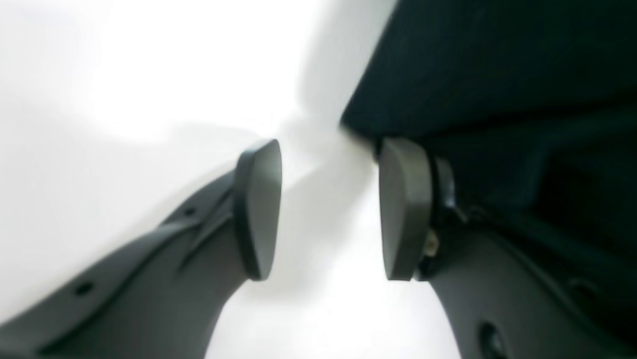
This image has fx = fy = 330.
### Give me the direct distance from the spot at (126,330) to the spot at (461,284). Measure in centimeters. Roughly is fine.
7 centimeters

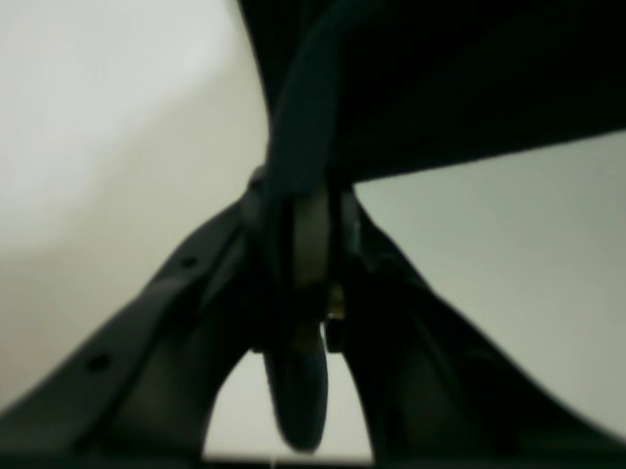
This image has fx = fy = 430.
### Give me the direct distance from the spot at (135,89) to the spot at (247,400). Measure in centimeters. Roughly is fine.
18 centimeters

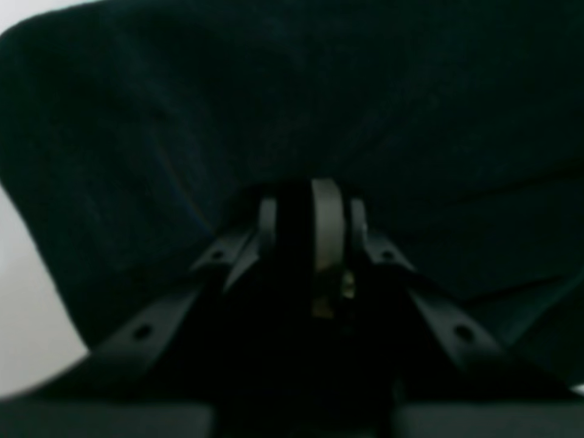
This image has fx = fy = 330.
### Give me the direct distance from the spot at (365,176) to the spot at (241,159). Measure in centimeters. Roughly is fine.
4 centimeters

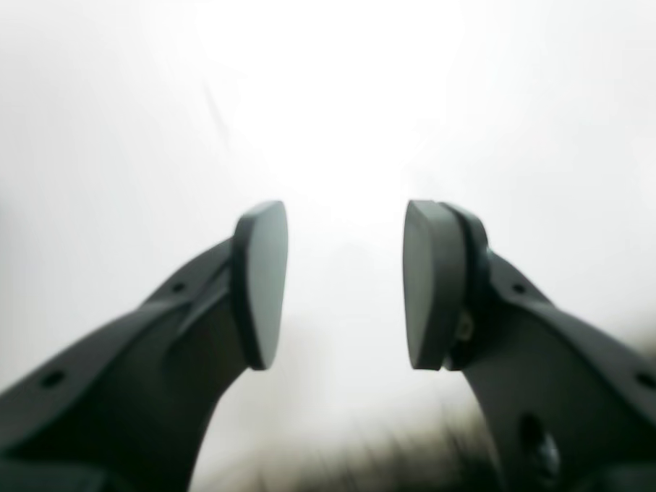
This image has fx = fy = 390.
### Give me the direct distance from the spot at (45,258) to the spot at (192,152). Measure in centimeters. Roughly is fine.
9 centimeters

